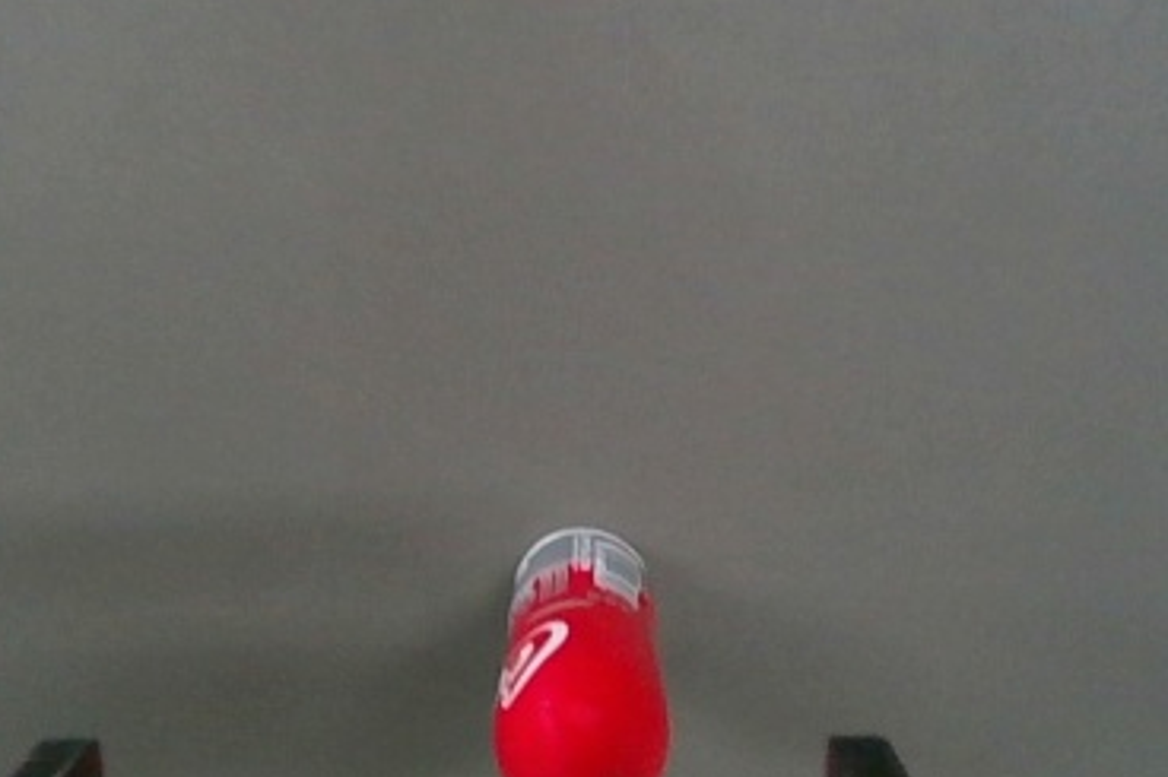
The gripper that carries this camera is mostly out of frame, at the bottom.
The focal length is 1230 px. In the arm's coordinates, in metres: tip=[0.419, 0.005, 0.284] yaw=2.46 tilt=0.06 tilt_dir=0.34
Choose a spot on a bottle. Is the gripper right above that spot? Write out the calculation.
Bottle: pixel (582, 721)
Going straight down, the gripper lands at: (528, 346)
Error right in the picture ≈ 0.018 m
Error up in the picture ≈ -0.082 m
Picture right, in the arm's axes = (cos(yaw), sin(yaw)) = (cos(2.46), sin(2.46)) = (-0.777, 0.630)
Picture up, in the arm's axes = (-sin(yaw), cos(yaw)) = (-0.630, -0.777)
Move = error right × picture right + error up × picture up = 0.018 × (-0.777, 0.630) + (-0.082) × (-0.630, -0.777) = (0.038, 0.075) m
Target = tip + move = (0.419, 0.005) + (0.038, 0.075) = (0.457, 0.080) m
Distance to move = √(0.038² + 0.075²) = 0.084 m
Lined up (within 0.02 m)? 0.084 ≥ 0.02, so no
